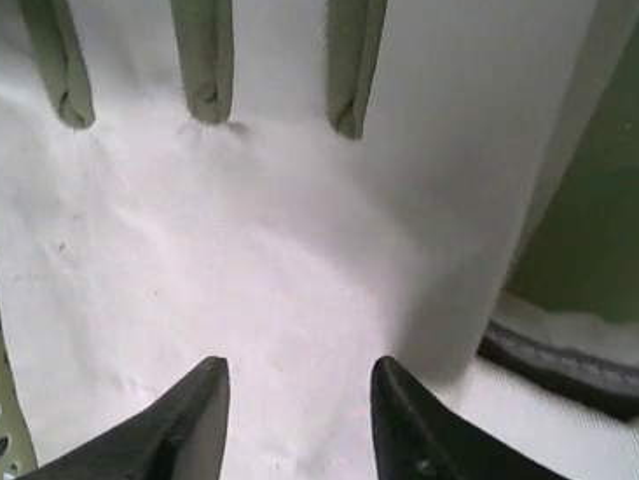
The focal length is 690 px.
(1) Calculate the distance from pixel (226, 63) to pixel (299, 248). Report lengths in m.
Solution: 0.046m
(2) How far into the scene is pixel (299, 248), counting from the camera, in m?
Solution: 0.163m
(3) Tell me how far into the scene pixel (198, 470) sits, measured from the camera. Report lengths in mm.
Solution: 107mm
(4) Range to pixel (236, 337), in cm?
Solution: 19.1cm
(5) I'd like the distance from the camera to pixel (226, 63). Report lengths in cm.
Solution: 14.0cm
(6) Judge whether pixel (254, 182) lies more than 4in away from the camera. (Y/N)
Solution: Y
